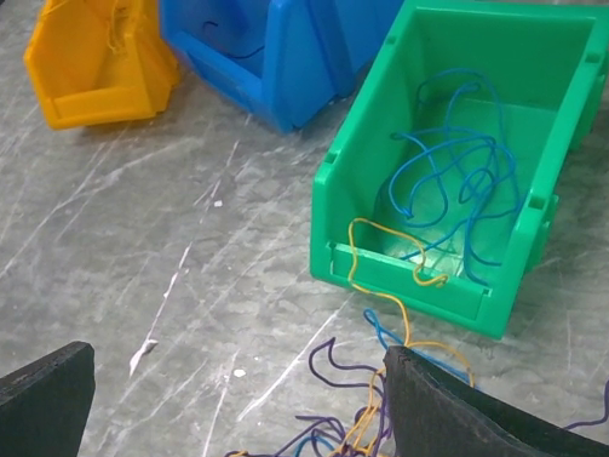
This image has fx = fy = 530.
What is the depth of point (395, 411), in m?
0.137
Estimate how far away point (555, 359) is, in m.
0.296
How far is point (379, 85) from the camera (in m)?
0.315
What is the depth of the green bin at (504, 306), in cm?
29.4
